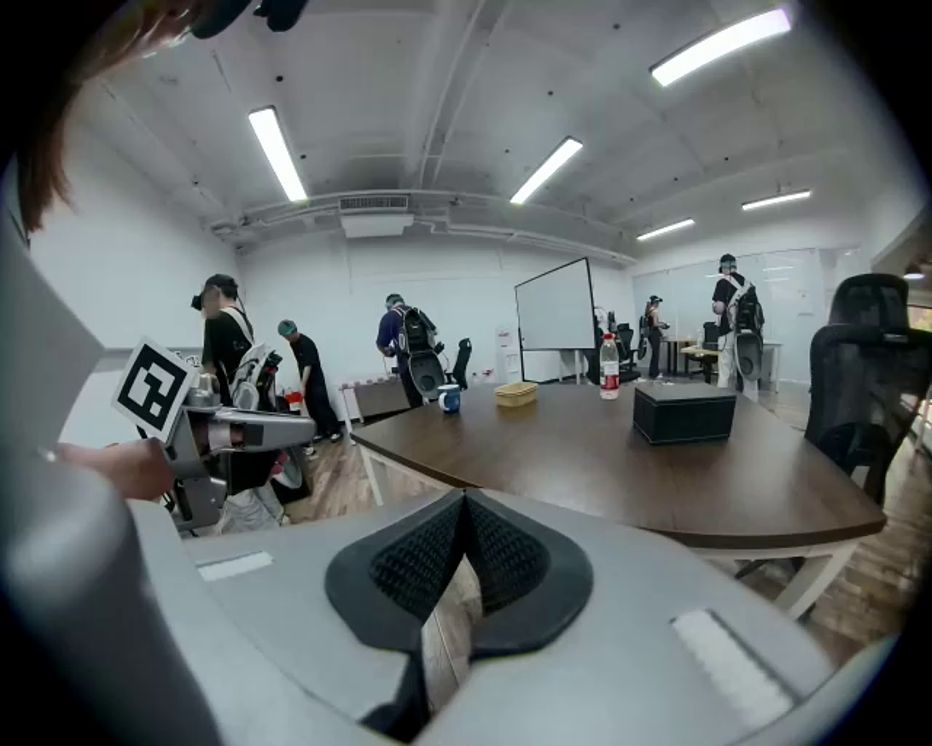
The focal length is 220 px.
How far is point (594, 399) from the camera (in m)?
0.735
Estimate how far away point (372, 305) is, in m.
3.268
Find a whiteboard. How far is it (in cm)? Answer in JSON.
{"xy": [555, 302], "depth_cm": 243.1}
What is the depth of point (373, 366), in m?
3.345
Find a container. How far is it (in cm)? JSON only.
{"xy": [513, 395], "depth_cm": 77.5}
